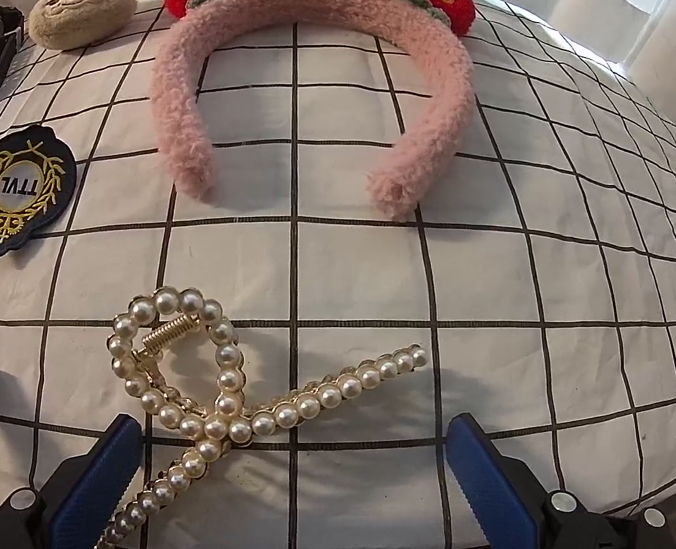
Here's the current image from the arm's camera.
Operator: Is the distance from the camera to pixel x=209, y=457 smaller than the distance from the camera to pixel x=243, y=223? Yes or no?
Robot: yes
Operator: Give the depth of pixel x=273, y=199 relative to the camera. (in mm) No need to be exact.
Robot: ~137 millimetres
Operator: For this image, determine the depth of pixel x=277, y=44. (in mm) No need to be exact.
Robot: ~181 millimetres
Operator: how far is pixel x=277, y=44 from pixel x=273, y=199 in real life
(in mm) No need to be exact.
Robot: ~110 millimetres
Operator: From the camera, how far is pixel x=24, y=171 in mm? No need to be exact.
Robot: ~121 millimetres
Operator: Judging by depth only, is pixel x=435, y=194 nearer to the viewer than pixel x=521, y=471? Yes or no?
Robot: no
